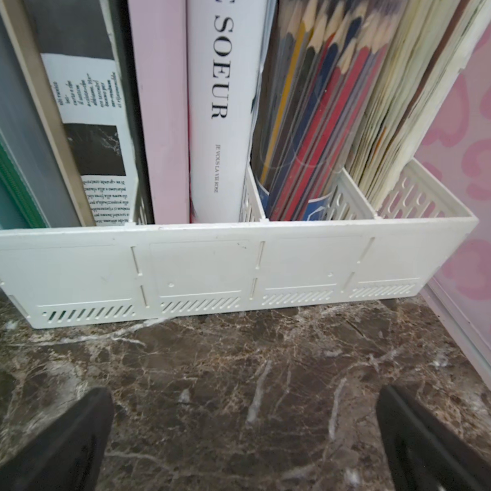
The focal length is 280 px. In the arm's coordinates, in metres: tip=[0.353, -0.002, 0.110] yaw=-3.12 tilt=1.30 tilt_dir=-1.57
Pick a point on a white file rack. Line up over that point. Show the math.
White file rack: pixel (205, 268)
Spot straight below the gripper: (228, 472)
Offset right in the image: about -0.024 m
Offset up in the image: about 0.094 m
Image right, in the arm's axes = (cos(yaw), sin(yaw)) = (cos(-3.12), sin(-3.12)) = (-1.000, -0.022)
Image up, in the arm's axes = (-sin(yaw), cos(yaw)) = (0.022, -1.000)
Move = offset right * image right + offset up * image up = -0.024 * (-1.000, -0.022) + 0.094 * (0.022, -1.000) = (0.026, -0.093) m
New position = tip + move = (0.353, -0.002) + (0.026, -0.093) = (0.379, -0.095) m
Length of the move = sqrt(0.026^2 + (-0.093)^2) = 0.097 m
Lined up before moving (within 0.02 m)? 0.097 >= 0.02, so no
